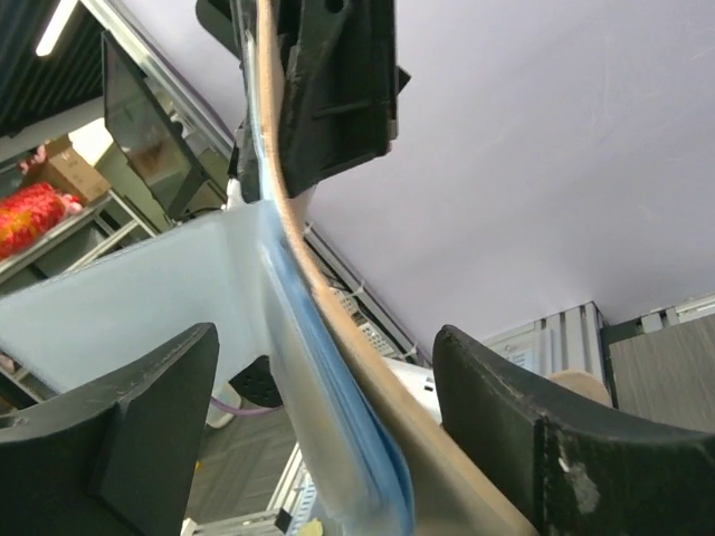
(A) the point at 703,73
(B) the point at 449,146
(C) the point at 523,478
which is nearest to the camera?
(C) the point at 523,478

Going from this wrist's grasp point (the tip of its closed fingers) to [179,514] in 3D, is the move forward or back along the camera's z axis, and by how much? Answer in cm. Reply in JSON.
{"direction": "back", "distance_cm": 3.9}

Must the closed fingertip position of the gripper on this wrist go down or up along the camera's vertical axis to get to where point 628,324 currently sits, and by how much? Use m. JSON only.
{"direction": "down", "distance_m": 0.056}

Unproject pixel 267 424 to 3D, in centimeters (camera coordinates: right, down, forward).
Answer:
(-58.7, 101.8, 309.2)

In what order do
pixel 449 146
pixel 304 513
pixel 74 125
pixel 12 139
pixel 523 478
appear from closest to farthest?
1. pixel 523 478
2. pixel 449 146
3. pixel 304 513
4. pixel 12 139
5. pixel 74 125

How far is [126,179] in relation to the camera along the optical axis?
4.130 meters

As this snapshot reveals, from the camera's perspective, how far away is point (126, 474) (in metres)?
0.081

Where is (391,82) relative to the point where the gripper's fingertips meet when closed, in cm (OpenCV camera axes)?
(2.6, -10.1, 6.3)

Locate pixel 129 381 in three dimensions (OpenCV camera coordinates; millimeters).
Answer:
(-45, 22, 92)

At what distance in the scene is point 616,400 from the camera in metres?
0.575

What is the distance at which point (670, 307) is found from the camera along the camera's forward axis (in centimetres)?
64.4

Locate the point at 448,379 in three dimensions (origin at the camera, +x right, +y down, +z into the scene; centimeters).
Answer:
(2.4, 3.0, 13.0)

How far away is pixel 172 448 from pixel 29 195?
164.55 inches

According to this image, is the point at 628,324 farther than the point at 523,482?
Yes

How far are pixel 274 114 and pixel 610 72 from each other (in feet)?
1.702

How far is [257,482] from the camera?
260.9 centimetres

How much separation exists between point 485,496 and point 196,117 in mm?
707

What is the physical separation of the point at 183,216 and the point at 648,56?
2.189ft

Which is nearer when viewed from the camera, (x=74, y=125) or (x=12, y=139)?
(x=12, y=139)

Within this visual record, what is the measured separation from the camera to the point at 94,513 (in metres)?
0.070

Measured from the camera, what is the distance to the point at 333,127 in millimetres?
204

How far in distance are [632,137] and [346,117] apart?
0.498 metres

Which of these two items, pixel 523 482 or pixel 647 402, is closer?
pixel 523 482

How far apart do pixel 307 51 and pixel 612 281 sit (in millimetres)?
646

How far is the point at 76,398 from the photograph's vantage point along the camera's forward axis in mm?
83

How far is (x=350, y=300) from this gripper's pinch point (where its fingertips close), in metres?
0.650

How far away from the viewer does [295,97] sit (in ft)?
0.544
